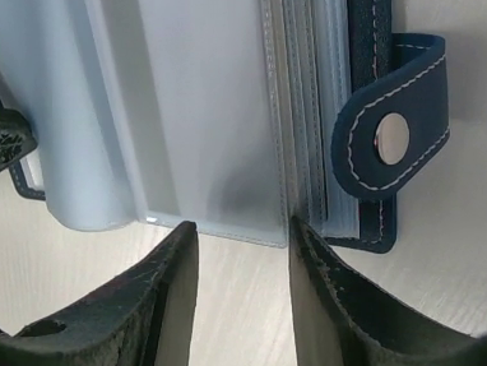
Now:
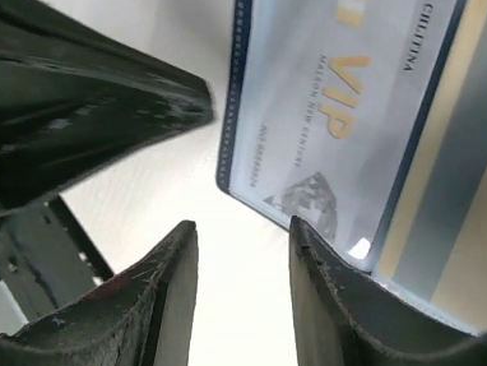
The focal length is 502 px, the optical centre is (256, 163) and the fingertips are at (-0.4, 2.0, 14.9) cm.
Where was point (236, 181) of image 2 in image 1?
[33, 181]
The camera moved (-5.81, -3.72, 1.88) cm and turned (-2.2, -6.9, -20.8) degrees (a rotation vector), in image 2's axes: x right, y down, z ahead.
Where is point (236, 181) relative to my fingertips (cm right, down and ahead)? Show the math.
In image 1: (33, 181)
Lens distortion: small
Without the rotation = (33, 181) rotated by (2.2, 6.9, 20.8) degrees = (111, 95)
Parallax in x = 111 - 236 = -125 px
Pixels from centre = 111 - 256 = -145 px
Depth = (focal length * move right - pixels from centre * move ahead) / parallax = (502 * (-5.81) - (-145) * 1.88) / (-125) = (-2916.62 - (-272.6)) / (-125) = -2644.02 / (-125) = 21.2 cm
Right of the camera = (x - centre x) * depth / focal length = (236 - 256) * 21.2 / 502 = -0.8 cm
Down from the camera = (y - centre y) * depth / focal length = (181 - 163) * 21.2 / 502 = 0.8 cm
From the fingertips = (right, down, depth) - fingertips = (-0.8, 0.8, 21.2) - (-0.4, 2.0, 14.9) = (-0.4, -1.2, 6.3) cm
Is that point where the fingertips would close? no
